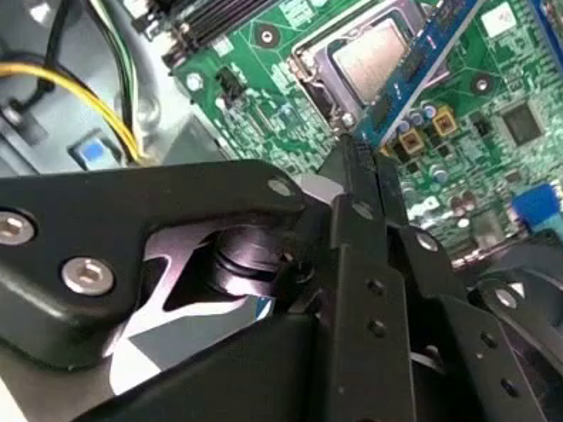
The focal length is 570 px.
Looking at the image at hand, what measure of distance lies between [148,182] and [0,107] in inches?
9.90

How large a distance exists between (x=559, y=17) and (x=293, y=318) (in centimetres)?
19.3

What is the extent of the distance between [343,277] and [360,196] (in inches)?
1.90

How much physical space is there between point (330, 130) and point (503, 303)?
17.8 centimetres

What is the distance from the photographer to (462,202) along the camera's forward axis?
30.1cm

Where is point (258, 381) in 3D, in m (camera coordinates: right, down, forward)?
(-0.003, 0.023, 0.075)

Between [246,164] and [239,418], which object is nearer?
[239,418]

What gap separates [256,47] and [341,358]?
0.220 meters

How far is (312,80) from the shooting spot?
0.272 meters

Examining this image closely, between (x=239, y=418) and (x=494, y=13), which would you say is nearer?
(x=239, y=418)

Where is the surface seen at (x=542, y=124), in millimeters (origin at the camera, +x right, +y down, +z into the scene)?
(131, -43, 273)

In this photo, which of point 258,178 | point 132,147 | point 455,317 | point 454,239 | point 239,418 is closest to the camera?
point 239,418

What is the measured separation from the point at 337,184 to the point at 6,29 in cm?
22.6

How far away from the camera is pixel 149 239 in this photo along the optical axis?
90 millimetres

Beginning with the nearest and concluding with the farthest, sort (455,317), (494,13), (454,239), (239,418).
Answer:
1. (239,418)
2. (455,317)
3. (494,13)
4. (454,239)

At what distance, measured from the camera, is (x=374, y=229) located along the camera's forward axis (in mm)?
120

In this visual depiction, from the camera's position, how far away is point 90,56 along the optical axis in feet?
0.957

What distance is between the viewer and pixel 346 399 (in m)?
0.069

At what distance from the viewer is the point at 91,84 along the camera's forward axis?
0.984ft

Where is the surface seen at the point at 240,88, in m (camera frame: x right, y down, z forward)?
(-0.020, -0.061, 0.281)

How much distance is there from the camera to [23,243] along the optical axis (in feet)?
0.246

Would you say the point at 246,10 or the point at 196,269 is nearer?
the point at 196,269

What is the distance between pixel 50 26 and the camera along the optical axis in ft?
0.937
